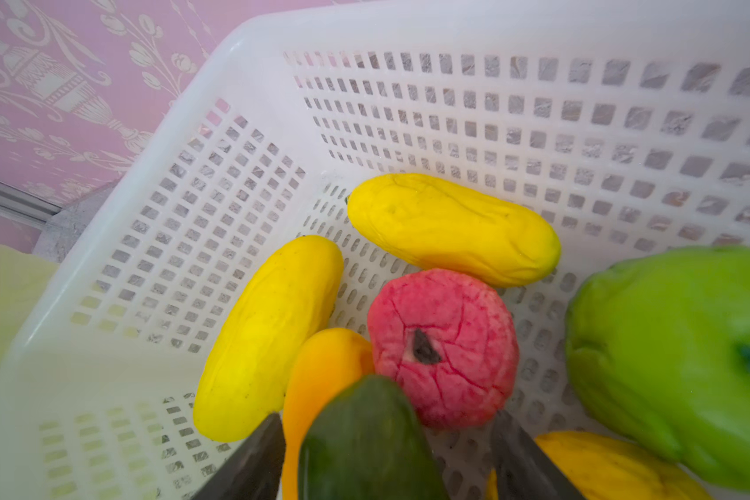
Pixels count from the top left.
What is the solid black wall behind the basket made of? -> It isn't black; it's pink with a pale floral pattern.
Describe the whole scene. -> A white plastic basket with perforated sides holds several items that look like fruit or vegetables, including long yellow ones, a wrinkled pinkish-red round one and a large green one. The dark gripper fingers reach in from the bottom, with a dark green item between them. Behind the basket is a pink surface with a pale floral pattern.
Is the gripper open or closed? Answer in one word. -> Open
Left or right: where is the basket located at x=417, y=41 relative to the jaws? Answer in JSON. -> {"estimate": "right"}
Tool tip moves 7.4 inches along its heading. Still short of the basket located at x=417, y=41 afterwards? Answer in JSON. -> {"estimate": false}
